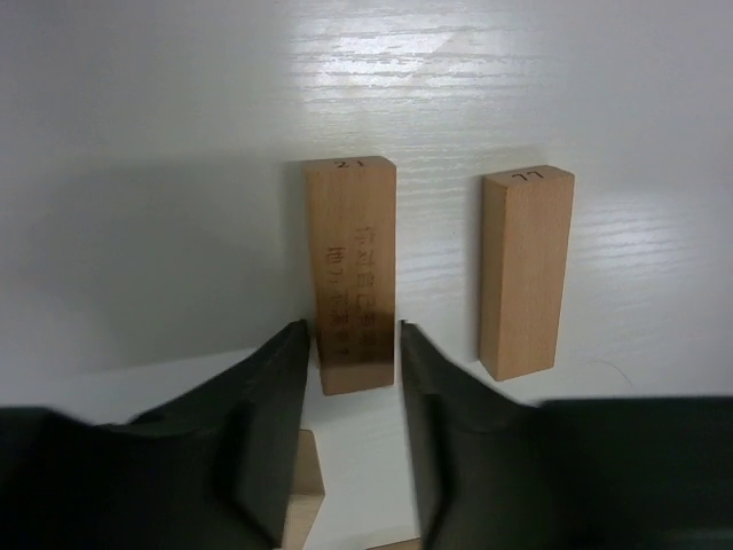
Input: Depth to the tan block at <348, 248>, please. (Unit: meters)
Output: 0.13m from the camera.
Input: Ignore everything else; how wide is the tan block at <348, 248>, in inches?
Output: I'd say 1in.
